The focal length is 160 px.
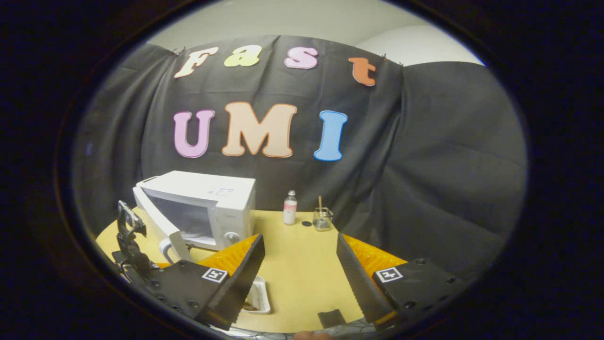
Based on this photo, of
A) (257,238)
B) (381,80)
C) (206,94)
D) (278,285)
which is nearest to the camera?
(257,238)

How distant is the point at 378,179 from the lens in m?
0.869

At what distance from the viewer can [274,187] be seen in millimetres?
810

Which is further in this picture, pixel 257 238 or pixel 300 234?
pixel 300 234

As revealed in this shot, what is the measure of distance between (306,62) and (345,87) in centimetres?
28.4

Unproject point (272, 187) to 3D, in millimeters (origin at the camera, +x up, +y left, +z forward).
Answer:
(-86, 164, 808)

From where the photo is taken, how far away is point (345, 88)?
710 mm

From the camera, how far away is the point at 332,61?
2.147ft

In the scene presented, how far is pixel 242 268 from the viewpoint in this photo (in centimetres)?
7.6

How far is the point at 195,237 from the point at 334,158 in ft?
2.600

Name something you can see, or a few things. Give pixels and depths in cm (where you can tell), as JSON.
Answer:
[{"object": "small bottle", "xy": [290, 208], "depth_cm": 70.4}, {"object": "tray", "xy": [260, 293]}, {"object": "microwave", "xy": [222, 196], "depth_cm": 40.3}, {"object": "round yellow table", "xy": [302, 278], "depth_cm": 37.7}, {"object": "stick", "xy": [320, 203], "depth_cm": 76.6}]

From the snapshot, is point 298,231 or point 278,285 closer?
point 278,285

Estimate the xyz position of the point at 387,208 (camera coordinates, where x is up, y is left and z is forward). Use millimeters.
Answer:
(-236, -519, 789)

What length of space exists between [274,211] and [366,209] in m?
0.606

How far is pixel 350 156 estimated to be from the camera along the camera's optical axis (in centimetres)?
81.7

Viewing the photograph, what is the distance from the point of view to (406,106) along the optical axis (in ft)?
2.211

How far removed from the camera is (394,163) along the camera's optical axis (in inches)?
30.25

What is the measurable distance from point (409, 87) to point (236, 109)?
106.8 centimetres
